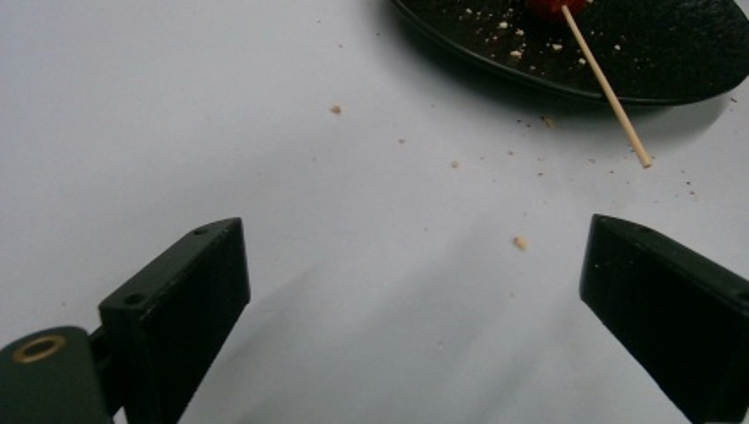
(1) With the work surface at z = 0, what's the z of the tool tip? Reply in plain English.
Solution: The tool tip's height over the work surface is 19 mm.
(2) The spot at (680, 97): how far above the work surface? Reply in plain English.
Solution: Measured up from the work surface, the spot at (680, 97) is at 23 mm.
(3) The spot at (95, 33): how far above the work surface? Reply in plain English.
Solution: Relative to the work surface, the height of the spot at (95, 33) is 0 mm.
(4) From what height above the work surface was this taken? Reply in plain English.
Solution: The lens's height over the work surface is 116 mm.
